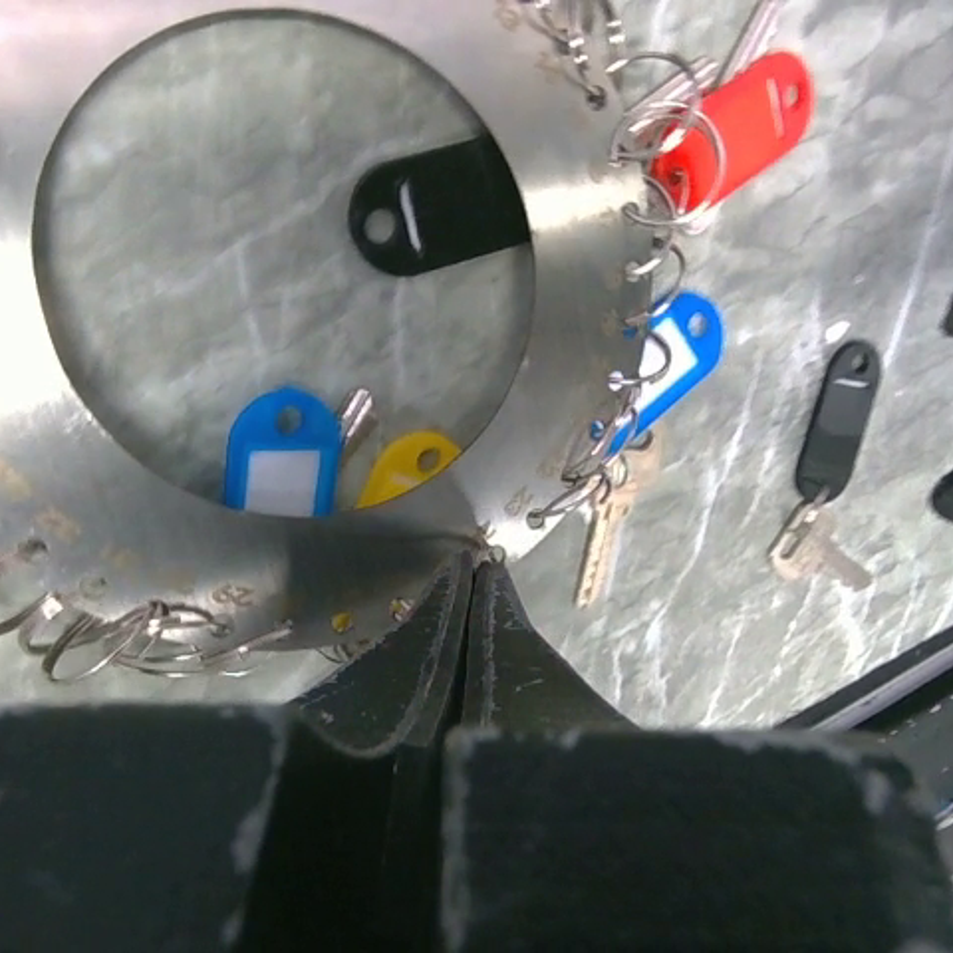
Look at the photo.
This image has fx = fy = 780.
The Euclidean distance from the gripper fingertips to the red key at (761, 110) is 12.4cm.
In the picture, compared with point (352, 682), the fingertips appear higher.
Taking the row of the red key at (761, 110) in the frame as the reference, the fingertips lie below it.
